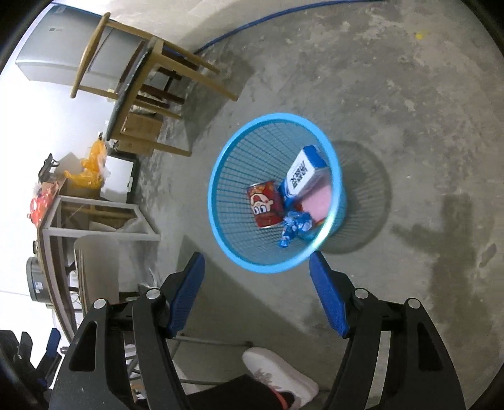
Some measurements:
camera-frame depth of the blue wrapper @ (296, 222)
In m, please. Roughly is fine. 0.39 m
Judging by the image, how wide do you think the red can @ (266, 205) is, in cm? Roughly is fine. 6 cm
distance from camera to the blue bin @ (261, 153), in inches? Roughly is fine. 16 in
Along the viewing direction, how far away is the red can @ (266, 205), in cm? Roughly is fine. 39 cm
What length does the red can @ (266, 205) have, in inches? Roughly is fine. 4 in
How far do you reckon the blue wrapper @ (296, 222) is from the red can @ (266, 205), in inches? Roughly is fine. 3 in
